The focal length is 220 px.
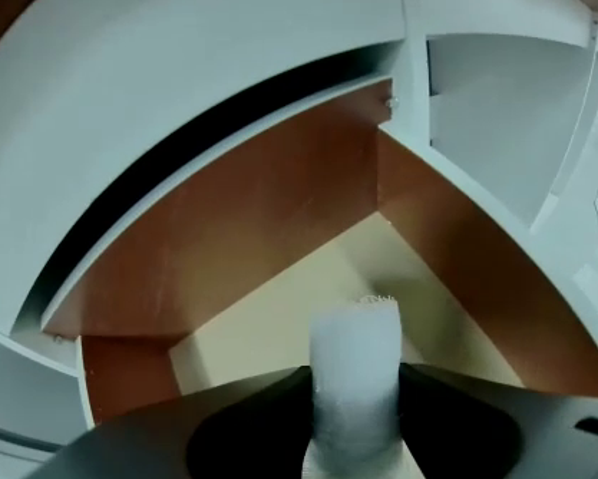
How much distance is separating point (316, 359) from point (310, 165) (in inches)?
4.50

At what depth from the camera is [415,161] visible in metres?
0.12

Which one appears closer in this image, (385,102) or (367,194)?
(385,102)

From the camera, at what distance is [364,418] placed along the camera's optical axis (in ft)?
0.21

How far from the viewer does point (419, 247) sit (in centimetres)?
17.6

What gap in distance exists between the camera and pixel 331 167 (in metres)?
0.15

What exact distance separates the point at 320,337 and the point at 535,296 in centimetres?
11.7

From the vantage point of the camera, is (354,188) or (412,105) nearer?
(412,105)

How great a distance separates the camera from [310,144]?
0.422 feet

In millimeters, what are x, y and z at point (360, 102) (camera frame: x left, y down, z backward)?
(-33, -84, -119)

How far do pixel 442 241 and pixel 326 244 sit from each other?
0.11m

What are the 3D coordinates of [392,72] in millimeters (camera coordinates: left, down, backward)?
(-51, -104, -109)

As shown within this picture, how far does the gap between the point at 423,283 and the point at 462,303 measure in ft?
0.13

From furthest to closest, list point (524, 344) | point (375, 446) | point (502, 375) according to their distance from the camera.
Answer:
point (502, 375) > point (524, 344) > point (375, 446)

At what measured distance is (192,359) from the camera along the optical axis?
199mm

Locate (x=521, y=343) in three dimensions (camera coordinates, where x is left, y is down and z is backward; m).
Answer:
(-0.153, 0.072, -0.091)

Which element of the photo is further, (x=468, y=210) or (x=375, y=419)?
(x=468, y=210)

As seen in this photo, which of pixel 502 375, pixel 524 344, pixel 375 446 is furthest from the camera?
pixel 502 375

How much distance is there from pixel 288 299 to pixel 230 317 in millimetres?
63

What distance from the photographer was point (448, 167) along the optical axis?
0.10 meters

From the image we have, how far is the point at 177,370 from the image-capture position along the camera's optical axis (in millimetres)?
198

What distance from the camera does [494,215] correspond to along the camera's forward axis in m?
0.08

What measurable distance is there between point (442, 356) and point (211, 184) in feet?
0.68
